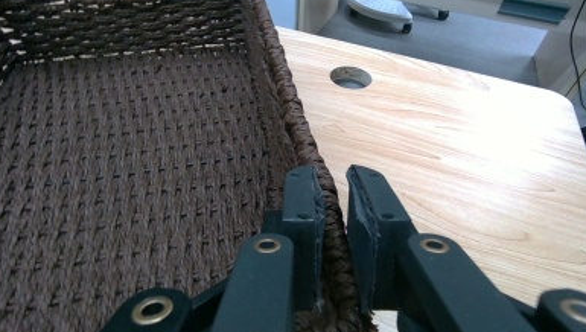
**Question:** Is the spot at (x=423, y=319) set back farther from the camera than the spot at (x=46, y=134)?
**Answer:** No

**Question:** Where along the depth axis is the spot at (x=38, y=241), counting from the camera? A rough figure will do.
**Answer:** 21 centimetres

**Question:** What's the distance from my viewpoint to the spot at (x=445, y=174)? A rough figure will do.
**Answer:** 28 centimetres

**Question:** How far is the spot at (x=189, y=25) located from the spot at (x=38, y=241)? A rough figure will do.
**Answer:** 24 centimetres

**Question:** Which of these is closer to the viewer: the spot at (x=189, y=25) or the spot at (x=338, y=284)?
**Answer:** The spot at (x=338, y=284)

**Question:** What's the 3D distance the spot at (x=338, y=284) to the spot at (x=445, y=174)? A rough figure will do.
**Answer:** 23 centimetres

